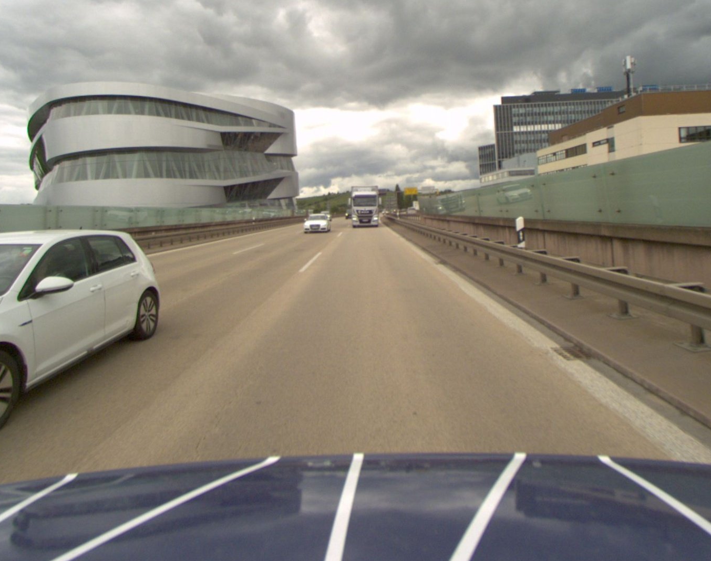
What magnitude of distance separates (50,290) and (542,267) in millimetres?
6535

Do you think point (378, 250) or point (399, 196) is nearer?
point (378, 250)

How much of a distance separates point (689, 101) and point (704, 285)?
78.2m

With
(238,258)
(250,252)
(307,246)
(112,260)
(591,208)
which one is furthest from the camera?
(307,246)

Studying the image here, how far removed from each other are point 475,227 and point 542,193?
732 centimetres

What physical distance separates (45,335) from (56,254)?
3.10 ft

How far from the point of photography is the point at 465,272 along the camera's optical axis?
11.8 m

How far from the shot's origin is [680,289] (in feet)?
20.6

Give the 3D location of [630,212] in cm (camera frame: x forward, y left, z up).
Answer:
(717, -419, 106)

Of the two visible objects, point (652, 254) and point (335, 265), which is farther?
point (335, 265)

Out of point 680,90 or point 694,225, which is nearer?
point 694,225

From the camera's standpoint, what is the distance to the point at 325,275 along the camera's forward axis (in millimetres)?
12509

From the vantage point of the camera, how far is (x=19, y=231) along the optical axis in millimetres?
15373

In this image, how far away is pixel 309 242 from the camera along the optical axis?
2549 cm

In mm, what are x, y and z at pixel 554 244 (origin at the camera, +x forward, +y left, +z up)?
(10309, -4320, 804)

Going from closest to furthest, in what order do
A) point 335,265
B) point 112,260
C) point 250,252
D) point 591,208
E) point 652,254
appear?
point 112,260 < point 652,254 < point 591,208 < point 335,265 < point 250,252

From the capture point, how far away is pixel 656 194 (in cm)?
650

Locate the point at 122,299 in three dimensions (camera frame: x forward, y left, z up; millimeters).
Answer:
(5520, 2640, -187)

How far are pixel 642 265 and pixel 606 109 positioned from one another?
8214 centimetres

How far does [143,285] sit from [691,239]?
22.6ft

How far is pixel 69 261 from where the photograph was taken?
480 cm

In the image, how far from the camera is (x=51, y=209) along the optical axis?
16.8 meters

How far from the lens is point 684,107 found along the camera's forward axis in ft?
215
